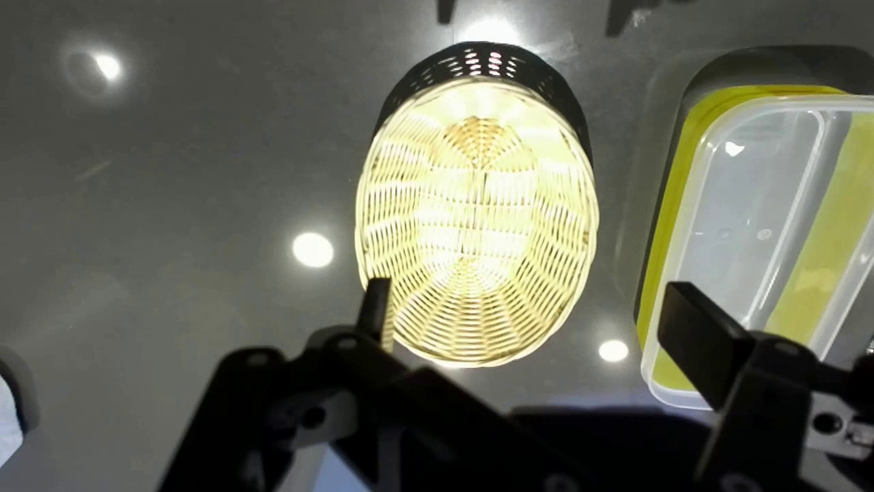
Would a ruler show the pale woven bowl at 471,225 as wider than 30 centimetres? no
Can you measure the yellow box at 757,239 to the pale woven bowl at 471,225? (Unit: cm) 21.2 centimetres
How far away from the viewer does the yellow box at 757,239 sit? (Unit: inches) 14.6 inches
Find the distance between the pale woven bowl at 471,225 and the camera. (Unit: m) 0.396 metres
